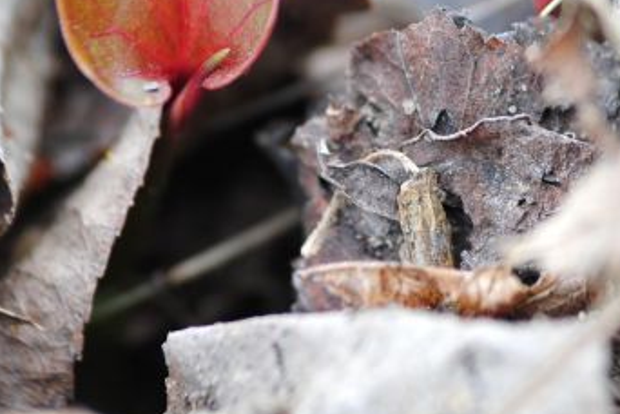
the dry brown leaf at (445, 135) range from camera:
0.12 m
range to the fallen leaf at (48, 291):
0.12 m
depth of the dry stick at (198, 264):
0.14 m
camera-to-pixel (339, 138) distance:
0.12 m
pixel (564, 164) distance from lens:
0.11 m
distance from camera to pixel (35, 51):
0.14 m
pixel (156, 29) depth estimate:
0.12 m
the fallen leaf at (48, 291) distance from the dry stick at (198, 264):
0.02 m
